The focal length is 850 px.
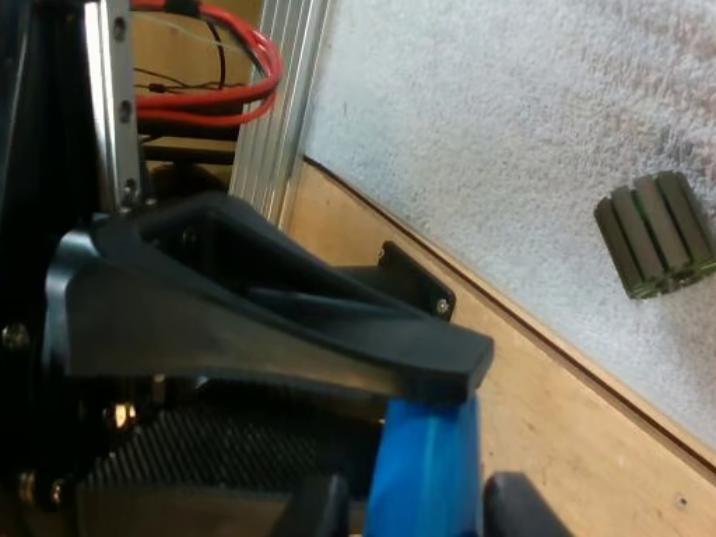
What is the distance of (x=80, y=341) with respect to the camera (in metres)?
0.151

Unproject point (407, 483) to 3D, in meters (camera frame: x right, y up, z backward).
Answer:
(0.007, -0.029, -0.116)

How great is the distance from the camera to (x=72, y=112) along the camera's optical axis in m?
0.169

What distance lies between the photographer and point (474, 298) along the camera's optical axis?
482 mm

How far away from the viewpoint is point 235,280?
18.7 cm

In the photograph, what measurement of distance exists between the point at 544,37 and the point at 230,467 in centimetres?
32.8

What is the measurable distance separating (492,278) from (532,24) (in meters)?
0.135

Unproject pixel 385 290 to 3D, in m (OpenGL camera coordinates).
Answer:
(0.016, -0.013, -0.495)

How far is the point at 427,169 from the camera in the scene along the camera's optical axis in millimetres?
516

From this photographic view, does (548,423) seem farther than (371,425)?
Yes

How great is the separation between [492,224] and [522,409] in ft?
0.332

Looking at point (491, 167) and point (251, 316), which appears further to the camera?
point (491, 167)

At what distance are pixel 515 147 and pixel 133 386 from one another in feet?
1.018

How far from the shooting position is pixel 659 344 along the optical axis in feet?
1.234

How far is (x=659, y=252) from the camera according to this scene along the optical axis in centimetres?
33.8

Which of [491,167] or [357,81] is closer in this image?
[491,167]

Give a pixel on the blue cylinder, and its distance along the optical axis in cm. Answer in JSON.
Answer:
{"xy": [420, 502], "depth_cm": 11.0}

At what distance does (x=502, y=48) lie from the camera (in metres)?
0.458
